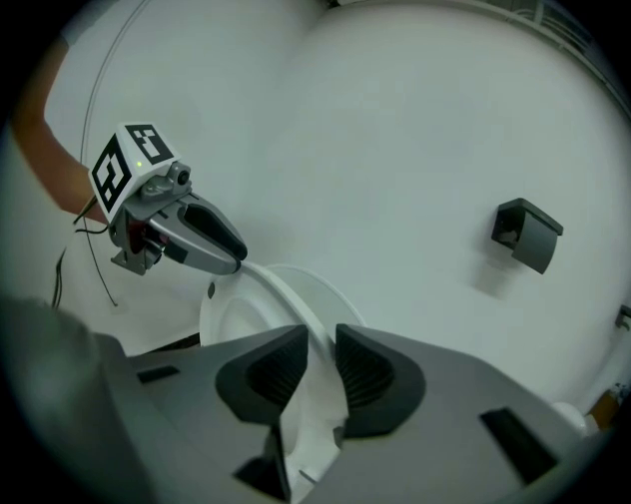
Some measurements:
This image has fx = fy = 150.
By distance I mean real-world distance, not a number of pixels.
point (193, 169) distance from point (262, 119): 43.3 cm
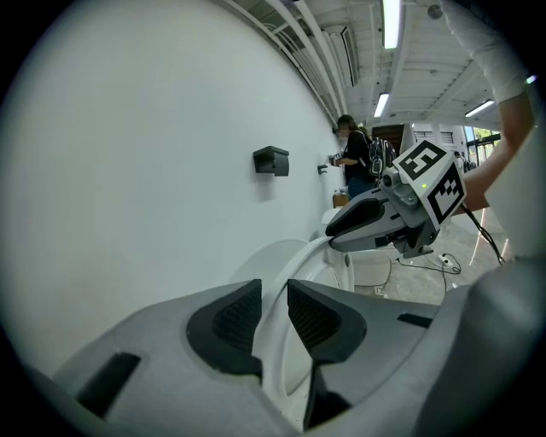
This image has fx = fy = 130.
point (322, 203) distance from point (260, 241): 121.6 cm
